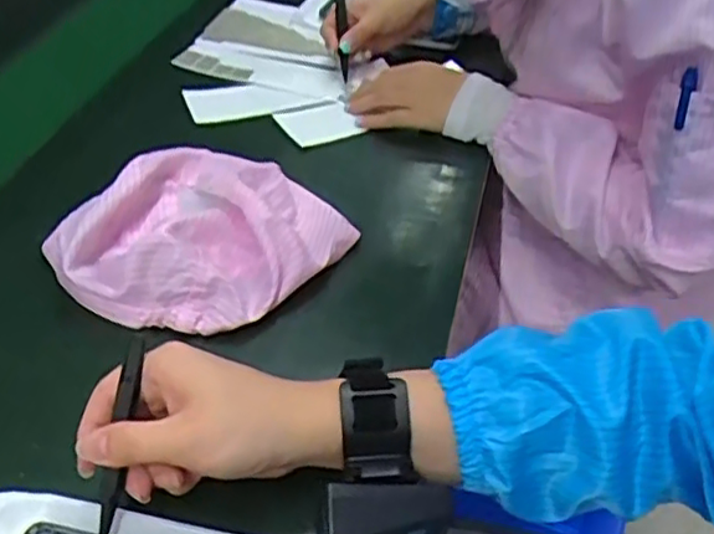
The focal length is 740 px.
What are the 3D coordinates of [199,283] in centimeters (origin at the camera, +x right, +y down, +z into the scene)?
(-10.8, 1.2, 51.2)

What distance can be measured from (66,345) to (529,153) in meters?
0.40

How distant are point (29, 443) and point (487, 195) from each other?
18.83 inches

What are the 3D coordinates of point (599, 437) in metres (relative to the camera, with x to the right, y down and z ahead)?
(0.122, 0.086, 0.372)

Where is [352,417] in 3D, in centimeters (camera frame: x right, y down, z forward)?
(-0.3, 7.9, 38.7)

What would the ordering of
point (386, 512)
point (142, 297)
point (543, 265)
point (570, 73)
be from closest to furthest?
point (386, 512), point (142, 297), point (570, 73), point (543, 265)

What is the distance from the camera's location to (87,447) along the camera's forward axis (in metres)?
0.38

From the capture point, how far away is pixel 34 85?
30.57 inches

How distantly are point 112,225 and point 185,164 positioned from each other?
3.88 inches

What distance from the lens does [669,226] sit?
569 millimetres

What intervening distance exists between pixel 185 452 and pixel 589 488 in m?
0.21

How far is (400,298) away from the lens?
0.60 meters

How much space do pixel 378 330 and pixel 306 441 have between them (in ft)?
0.75

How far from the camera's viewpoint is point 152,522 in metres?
0.39

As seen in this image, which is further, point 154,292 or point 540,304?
point 540,304

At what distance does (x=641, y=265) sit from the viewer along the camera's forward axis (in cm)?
60.4

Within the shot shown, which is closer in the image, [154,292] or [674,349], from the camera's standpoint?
[674,349]

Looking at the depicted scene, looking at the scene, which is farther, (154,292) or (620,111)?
(620,111)

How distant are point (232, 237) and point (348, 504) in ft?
0.85

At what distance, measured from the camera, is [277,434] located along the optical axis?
38.1cm

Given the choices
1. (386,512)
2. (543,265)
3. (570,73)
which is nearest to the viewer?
(386,512)

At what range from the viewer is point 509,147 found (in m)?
0.66

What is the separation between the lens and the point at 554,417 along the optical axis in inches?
14.92
